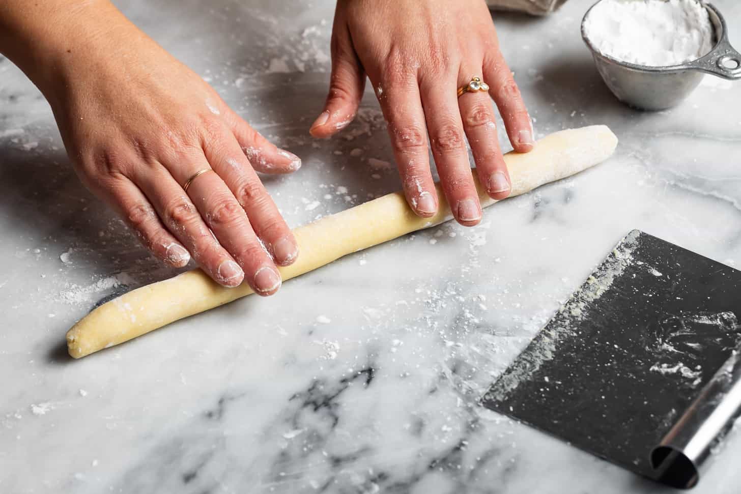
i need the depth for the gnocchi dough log 63.3 cm
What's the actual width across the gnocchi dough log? 2.3 cm
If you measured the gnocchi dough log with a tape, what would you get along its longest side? 34.0 cm
